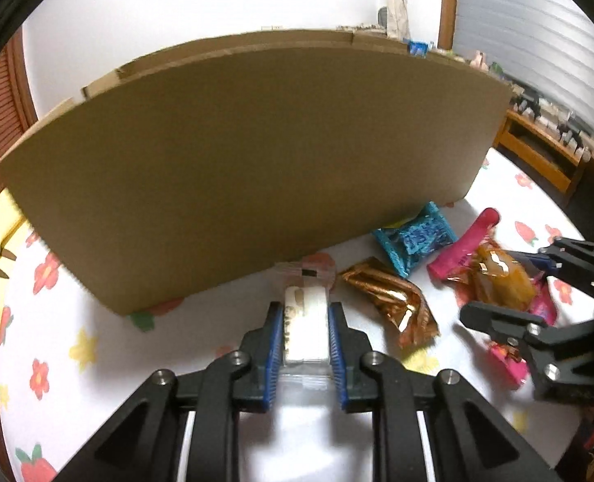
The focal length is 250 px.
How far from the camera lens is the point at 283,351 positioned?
4.25 inches

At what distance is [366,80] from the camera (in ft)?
0.266

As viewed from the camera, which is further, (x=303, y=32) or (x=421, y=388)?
(x=303, y=32)

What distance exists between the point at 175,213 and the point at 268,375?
0.237 ft

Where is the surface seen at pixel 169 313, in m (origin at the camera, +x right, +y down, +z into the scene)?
(-0.077, 0.044, 0.134)

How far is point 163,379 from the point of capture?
0.212ft

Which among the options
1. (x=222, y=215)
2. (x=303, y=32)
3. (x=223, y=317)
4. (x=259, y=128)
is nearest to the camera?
(x=259, y=128)

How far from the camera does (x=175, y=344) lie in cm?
12.1

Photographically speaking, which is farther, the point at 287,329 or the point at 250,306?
the point at 250,306

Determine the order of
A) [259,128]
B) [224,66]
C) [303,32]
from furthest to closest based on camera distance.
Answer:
[303,32] > [259,128] > [224,66]

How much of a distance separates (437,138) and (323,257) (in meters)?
0.103

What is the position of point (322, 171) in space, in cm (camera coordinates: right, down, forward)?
(1.2, -3.2, 11.1)

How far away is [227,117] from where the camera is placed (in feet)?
0.245

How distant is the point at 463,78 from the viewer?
0.092 meters

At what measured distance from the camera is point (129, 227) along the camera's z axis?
0.089 meters

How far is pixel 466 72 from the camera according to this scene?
88 millimetres

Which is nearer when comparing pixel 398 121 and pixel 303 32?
pixel 398 121

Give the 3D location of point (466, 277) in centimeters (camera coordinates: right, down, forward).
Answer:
(10.7, 2.3, 13.2)

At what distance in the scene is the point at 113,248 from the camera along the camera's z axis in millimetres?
93

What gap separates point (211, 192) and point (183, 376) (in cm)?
7.1

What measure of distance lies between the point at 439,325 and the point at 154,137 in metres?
0.166

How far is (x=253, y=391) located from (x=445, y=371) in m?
0.063

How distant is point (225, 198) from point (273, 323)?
0.056 m
